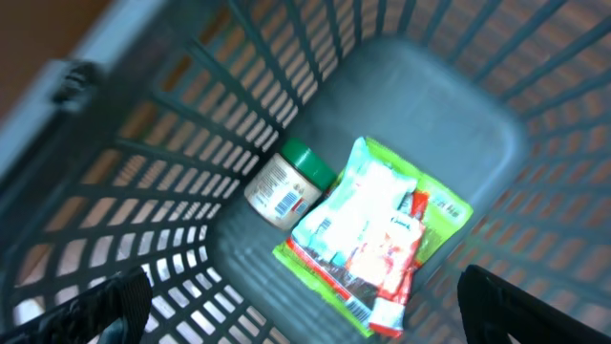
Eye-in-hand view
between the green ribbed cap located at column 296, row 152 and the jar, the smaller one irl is the green ribbed cap.
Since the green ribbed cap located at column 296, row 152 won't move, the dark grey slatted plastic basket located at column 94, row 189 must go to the right in the image to meet it.
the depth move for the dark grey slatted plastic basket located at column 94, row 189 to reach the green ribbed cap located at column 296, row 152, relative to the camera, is farther
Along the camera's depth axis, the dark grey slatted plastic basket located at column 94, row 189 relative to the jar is closer.
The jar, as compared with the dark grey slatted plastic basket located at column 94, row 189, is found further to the right in the image.
